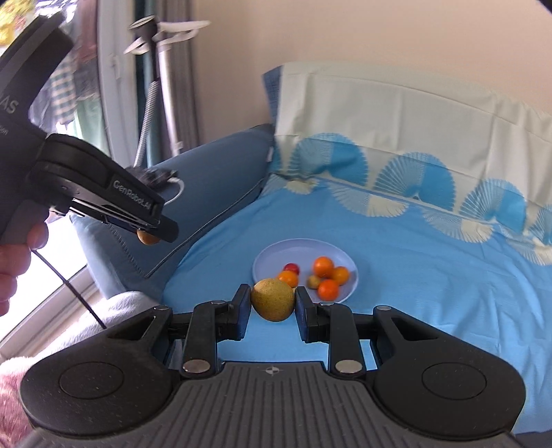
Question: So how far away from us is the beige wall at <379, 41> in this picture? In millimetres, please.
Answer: 649mm

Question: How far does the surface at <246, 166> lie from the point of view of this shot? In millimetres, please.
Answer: 706mm

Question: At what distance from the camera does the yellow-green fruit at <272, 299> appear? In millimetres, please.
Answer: 125mm

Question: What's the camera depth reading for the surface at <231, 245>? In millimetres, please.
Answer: 564mm

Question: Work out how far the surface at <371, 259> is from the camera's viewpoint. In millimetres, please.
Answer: 528mm

